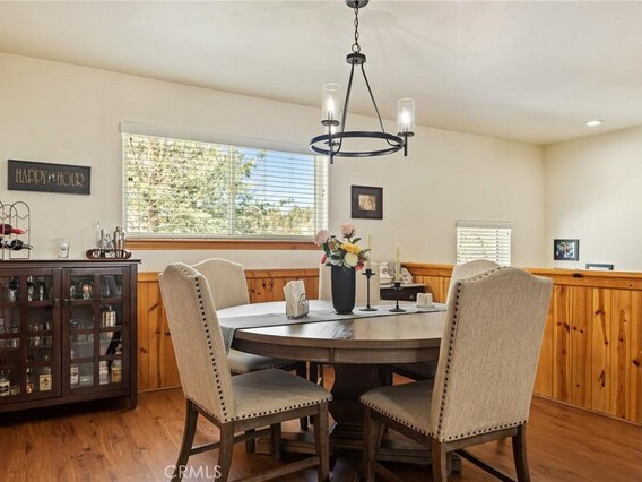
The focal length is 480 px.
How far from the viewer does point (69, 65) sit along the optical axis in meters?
3.50

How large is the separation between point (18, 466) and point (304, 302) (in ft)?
5.28

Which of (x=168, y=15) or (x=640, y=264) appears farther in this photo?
(x=640, y=264)

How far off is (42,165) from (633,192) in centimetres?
554

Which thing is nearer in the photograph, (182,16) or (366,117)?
(182,16)

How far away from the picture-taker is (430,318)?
2451mm

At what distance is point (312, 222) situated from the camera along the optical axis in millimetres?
4497

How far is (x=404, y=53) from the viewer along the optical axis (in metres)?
3.20

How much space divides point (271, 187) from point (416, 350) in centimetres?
270

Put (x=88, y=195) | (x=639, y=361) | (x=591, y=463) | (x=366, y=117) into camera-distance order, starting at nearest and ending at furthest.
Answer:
(x=591, y=463), (x=639, y=361), (x=88, y=195), (x=366, y=117)

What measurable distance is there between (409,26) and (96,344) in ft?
9.27

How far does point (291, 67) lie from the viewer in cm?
348

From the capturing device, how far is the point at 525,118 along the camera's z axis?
4771 mm

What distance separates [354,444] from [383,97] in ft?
9.39

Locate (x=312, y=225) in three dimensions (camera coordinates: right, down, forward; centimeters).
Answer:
(-8, -14, 450)

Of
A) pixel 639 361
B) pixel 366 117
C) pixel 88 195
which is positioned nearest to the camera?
pixel 639 361

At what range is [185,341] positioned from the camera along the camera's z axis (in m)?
1.99

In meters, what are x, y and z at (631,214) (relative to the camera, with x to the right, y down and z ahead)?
(3.34, -0.29, 5.08)

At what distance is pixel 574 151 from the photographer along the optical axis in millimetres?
5671

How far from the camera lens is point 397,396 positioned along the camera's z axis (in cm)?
200

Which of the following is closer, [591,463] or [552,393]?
[591,463]

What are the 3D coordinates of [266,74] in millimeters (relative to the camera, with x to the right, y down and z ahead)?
(-410, -1251, 3622)

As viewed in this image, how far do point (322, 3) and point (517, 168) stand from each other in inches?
160
